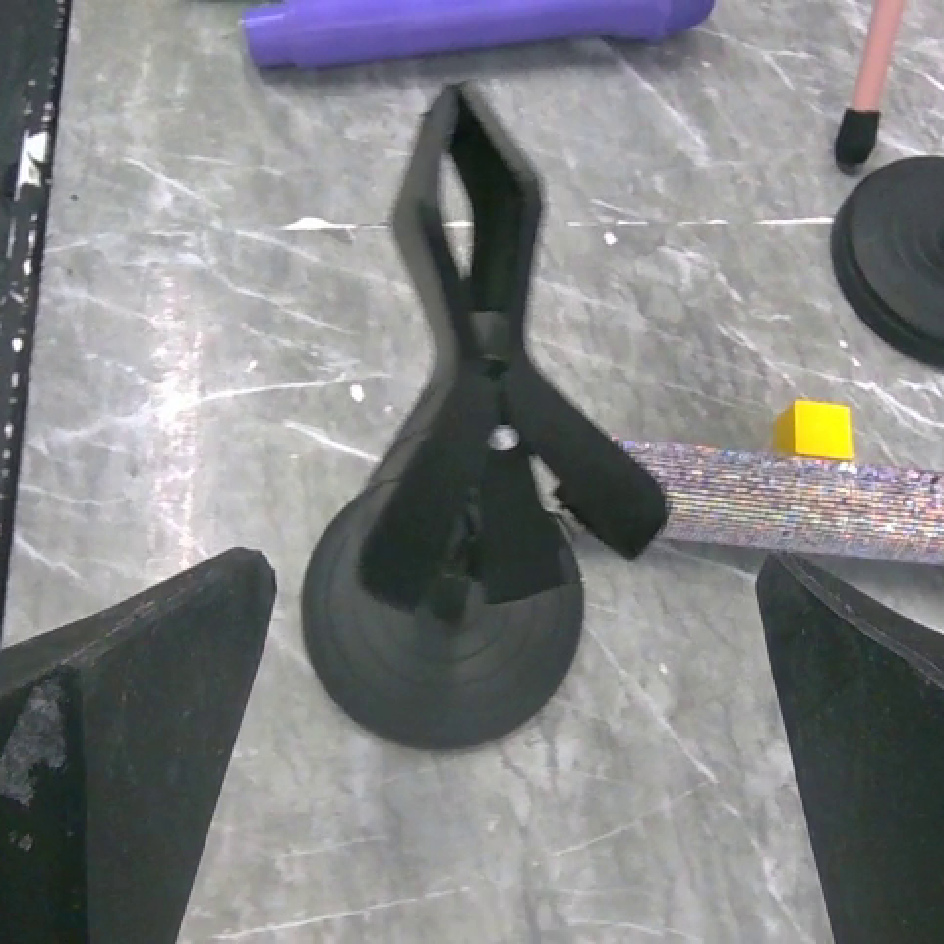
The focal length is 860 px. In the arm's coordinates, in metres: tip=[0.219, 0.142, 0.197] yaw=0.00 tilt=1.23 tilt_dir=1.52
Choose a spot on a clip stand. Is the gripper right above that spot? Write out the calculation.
Clip stand: at (471, 669)
Spot straight below the gripper: (507, 575)
Error right in the image ≈ 0.001 m
Error up in the image ≈ 0.007 m, ignoring height (the point only appears below the landing spot because of the viewpoint)
Image right, in the arm's axes = (cos(yaw), sin(yaw)) = (cos(0.00), sin(0.00)) = (1.000, 0.000)
Image up, in the arm's axes = (-sin(yaw), cos(yaw)) = (0.000, 1.000)
Move = error right × image right + error up × image up = 0.001 × (1.000, 0.000) + 0.007 × (0.000, 1.000) = (0.001, 0.007) m
Target = tip + move = (0.219, 0.142) + (0.001, 0.007) = (0.220, 0.149) m
Length of the move = √(0.001² + 0.007²) = 0.007 m
Lined up (within 0.02 m)? 0.007 < 0.02, so yes
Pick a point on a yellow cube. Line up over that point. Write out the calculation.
Yellow cube: at (811, 427)
Spot straight below the gripper: (507, 575)
Error right in the image ≈ 0.140 m
Error up in the image ≈ 0.107 m
Image right, in the arm's axes = (cos(yaw), sin(yaw)) = (cos(0.00), sin(0.00)) = (1.000, 0.000)
Image up, in the arm's axes = (-sin(yaw), cos(yaw)) = (0.000, 1.000)
Move = error right × image right + error up × image up = 0.140 × (1.000, 0.000) + 0.107 × (0.000, 1.000) = (0.140, 0.107) m
Target = tip + move = (0.219, 0.142) + (0.140, 0.107) = (0.359, 0.249) m
Length of the move = √(0.140² + 0.107²) = 0.176 m
Lined up already (within 0.02 m)? 0.176 ≥ 0.02, so no
